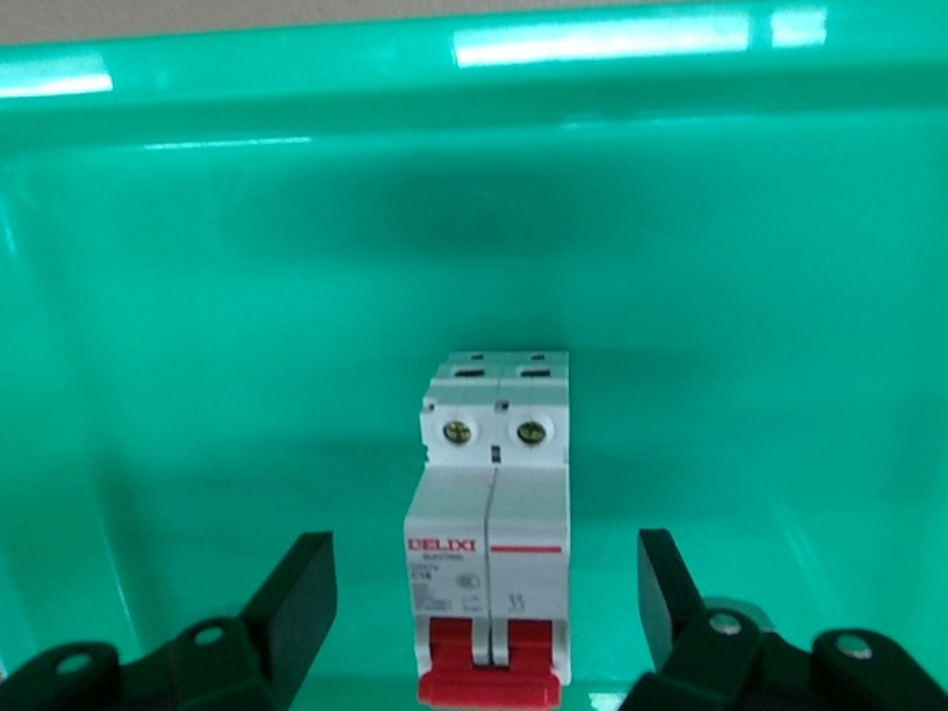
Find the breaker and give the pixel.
x=491, y=556
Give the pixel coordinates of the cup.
I can't tell, because I don't see any cup.
